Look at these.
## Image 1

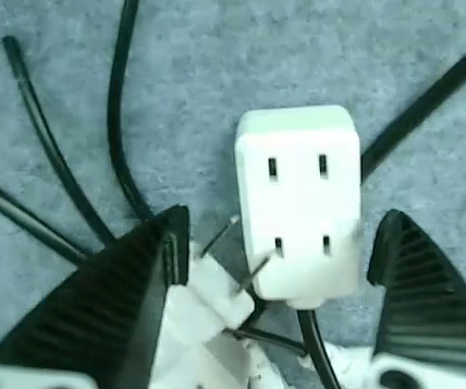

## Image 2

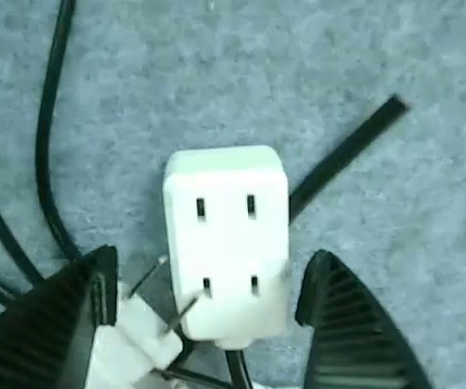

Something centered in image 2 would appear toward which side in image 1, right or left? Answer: right
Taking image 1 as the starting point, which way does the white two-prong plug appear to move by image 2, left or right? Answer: left
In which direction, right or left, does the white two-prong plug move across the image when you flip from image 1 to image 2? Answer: left
